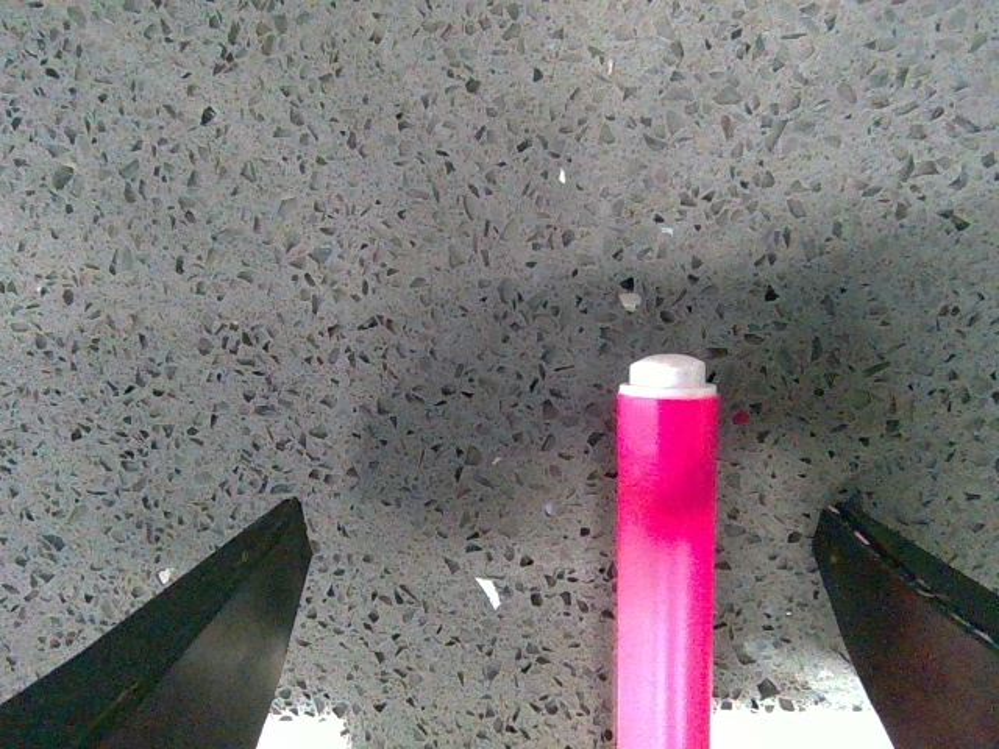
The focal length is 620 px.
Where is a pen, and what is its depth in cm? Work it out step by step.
Pixel: (668, 548)
Endpoints: (617, 551), (715, 552)
Size in pixels = sqrt((715 - 617)^2 + (552 - 551)^2) = 98 px
True size ≈ 1.5 cm
Distance = focal length * true size / size in pixels = 620 * 1.5 / 98 = 9.5 cm
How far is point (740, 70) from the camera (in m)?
0.096
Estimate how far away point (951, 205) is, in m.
0.093
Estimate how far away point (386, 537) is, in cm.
11.0
